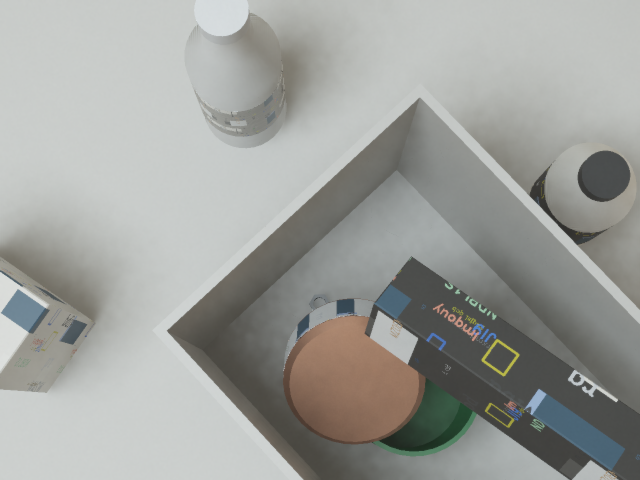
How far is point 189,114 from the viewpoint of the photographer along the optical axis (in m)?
0.941

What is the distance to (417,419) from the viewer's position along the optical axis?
905mm

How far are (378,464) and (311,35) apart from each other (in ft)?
1.026

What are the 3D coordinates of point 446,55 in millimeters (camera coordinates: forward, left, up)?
(947, -92, 135)

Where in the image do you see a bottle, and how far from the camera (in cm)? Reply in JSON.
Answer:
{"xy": [236, 72], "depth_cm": 77.3}

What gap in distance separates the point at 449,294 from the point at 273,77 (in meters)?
0.183

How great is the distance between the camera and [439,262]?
924 mm

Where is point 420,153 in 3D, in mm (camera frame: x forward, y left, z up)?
(827, -64, 55)

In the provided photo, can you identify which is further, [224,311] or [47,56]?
[47,56]

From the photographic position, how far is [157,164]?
0.936m

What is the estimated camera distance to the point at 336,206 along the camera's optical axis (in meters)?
0.834

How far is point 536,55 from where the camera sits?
37.29 inches

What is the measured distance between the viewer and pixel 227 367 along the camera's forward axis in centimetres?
91.4

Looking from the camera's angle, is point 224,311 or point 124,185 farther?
point 124,185

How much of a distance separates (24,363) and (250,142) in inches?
9.13

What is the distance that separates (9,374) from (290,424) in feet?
0.710

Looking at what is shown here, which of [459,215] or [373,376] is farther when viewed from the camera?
[459,215]

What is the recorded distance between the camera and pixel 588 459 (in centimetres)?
69.1
